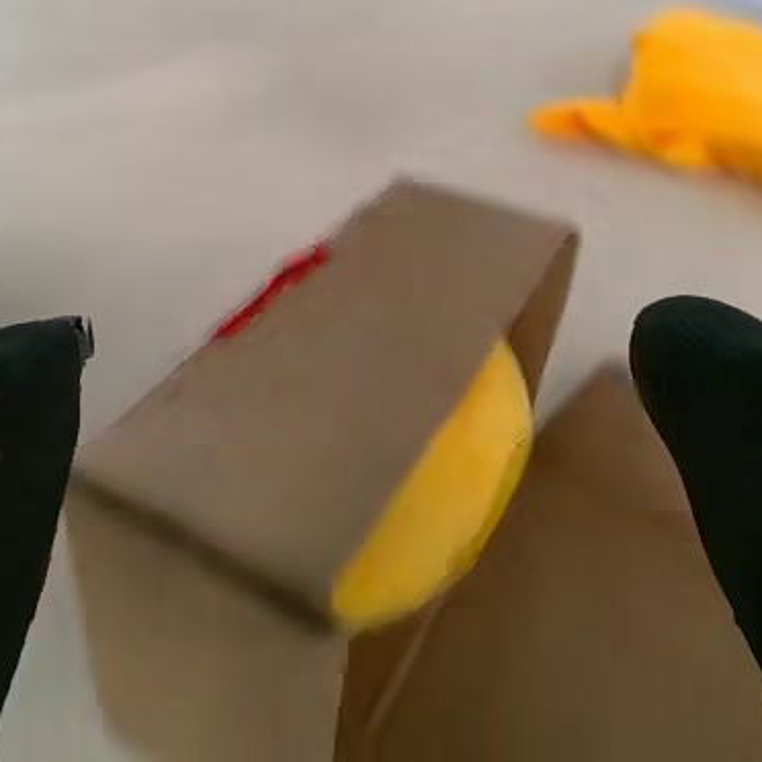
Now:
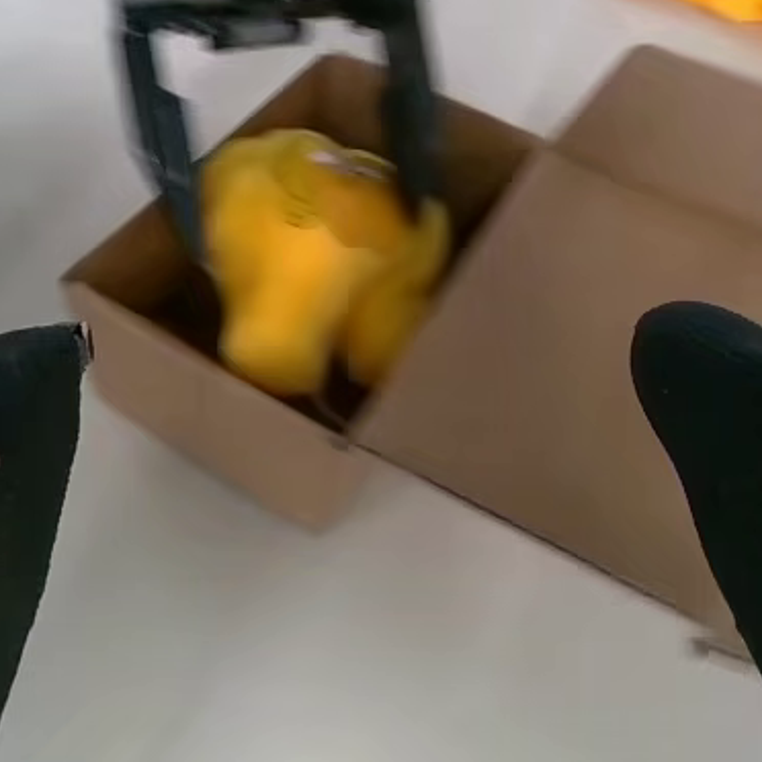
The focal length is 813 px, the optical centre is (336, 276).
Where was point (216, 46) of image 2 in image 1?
moved
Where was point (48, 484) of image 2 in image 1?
on the gripper
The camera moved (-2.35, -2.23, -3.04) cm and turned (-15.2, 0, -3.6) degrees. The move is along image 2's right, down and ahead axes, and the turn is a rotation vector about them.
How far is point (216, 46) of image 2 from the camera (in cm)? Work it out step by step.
In image 1: it moved, so can't triangulate
Estimated depth: about 23.7 cm
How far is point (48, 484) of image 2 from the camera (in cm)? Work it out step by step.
In image 1: it moves with the camera, so can't triangulate
Estimated depth: about 8.6 cm
